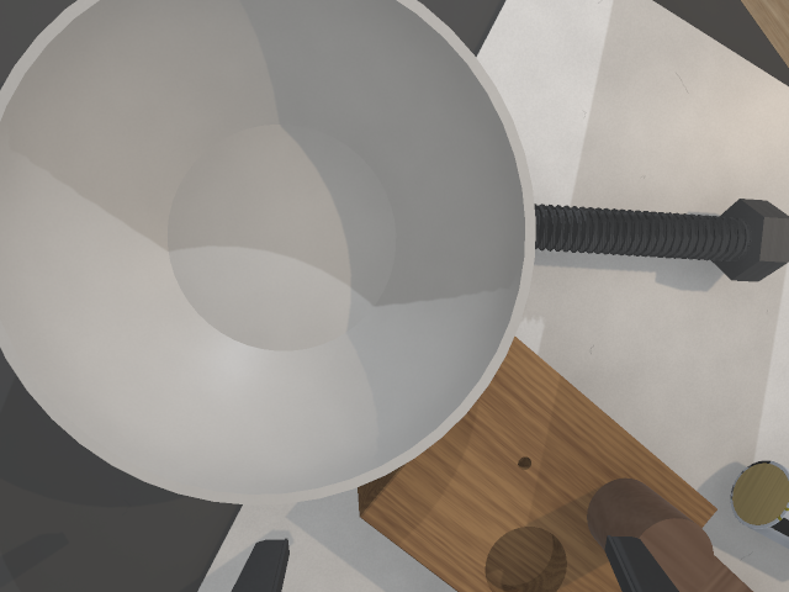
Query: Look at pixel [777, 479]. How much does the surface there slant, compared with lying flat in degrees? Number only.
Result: 90
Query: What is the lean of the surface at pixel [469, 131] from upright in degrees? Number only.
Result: 26
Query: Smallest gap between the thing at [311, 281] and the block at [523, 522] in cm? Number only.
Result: 1
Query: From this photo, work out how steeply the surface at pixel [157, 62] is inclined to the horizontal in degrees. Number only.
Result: 56
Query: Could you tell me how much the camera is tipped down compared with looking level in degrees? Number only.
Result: 83
